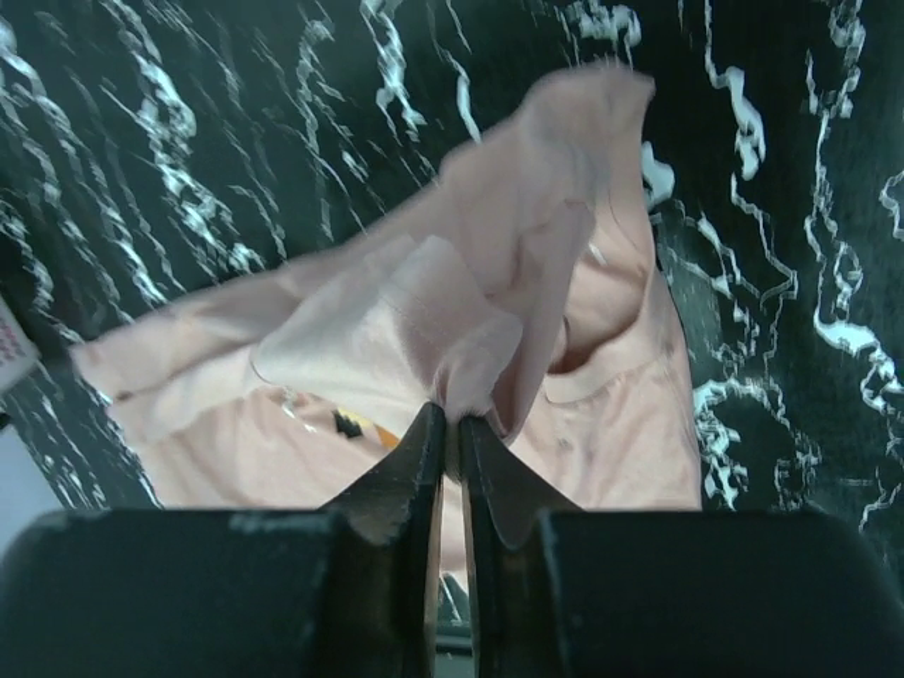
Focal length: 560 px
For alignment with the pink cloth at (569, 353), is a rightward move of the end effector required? Yes
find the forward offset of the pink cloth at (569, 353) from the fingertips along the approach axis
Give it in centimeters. Approx. 14.9 cm
